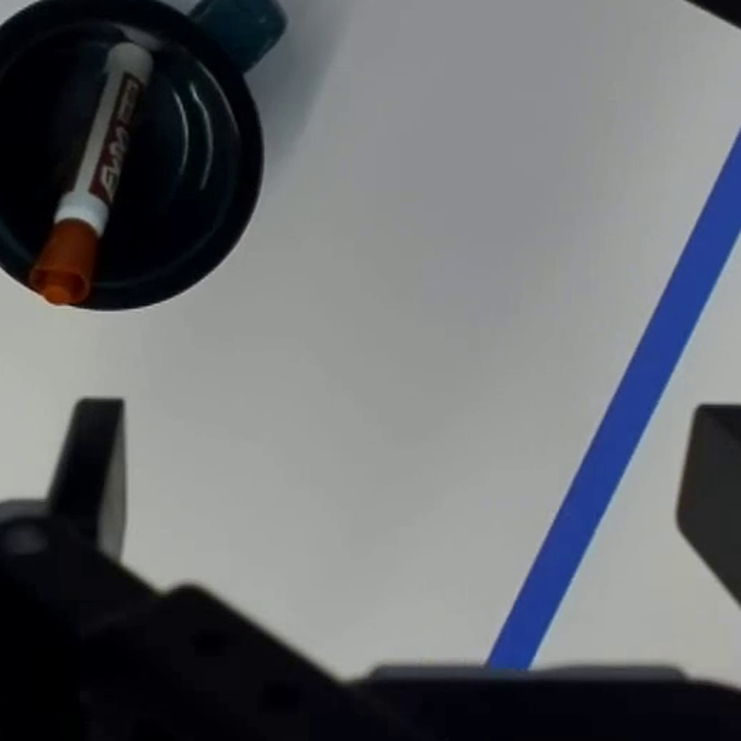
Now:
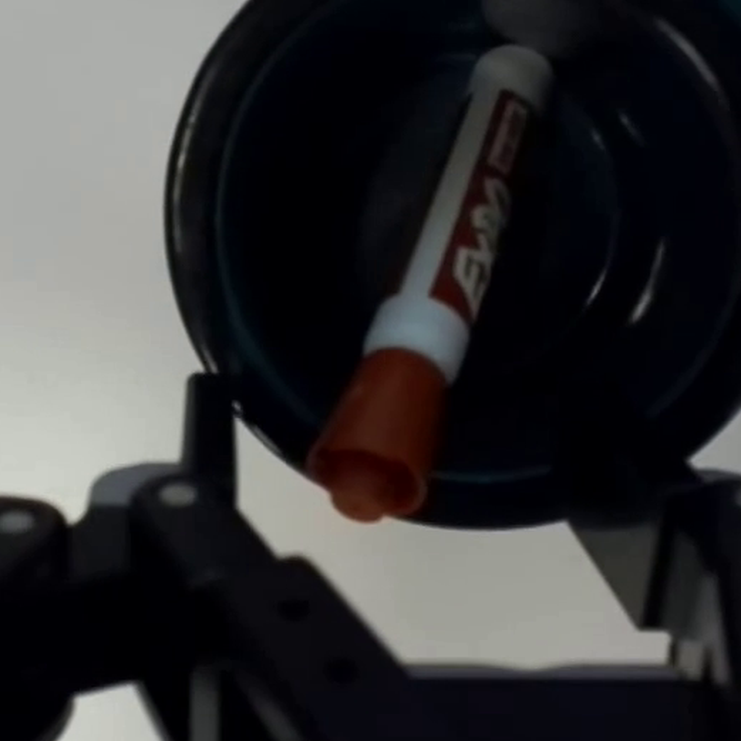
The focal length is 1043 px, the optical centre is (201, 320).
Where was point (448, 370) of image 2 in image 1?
[99, 230]
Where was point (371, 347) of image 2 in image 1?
[59, 218]
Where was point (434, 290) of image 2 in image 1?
[91, 188]
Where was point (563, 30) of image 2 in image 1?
[155, 43]
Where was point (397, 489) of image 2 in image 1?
[74, 290]
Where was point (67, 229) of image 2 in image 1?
out of view
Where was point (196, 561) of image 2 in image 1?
on the gripper
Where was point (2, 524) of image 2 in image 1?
on the gripper
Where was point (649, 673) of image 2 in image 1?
on the gripper
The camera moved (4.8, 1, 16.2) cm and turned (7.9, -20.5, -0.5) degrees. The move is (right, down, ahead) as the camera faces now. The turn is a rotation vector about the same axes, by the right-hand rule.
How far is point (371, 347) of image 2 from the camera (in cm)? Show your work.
Same point in image 1: (59, 218)
Lens distortion: small
Corrected for the turn = (59, 218) rotated by (-7.9, 20.5, 0.5) degrees = (438, 364)
Parallax in x = 438 - 371 = 67 px
Pixels from centre = 438 - 201 = 237 px
Depth = (focal length · move right - pixels from centre · move ahead) / parallax = (1043 · 4.8 - 237 · 16.2) / 67 = (5006.4 - 3839.4) / 67 = 1167 / 67 = 17.4 cm
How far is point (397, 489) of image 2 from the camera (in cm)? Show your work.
Same point in image 1: (74, 290)
Lens distortion: small
Corrected for the turn = (74, 290) rotated by (-7.9, 20.5, 0.5) degrees = (453, 437)
Parallax in x = 453 - 397 = 56 px
Pixels from centre = 453 - 201 = 252 px
Depth = (focal length · move right - pixels from centre · move ahead) / parallax = (1043 · 4.8 - 252 · 16.2) / 56 = (5006.4 - 4082.4) / 56 = 924 / 56 = 16.5 cm
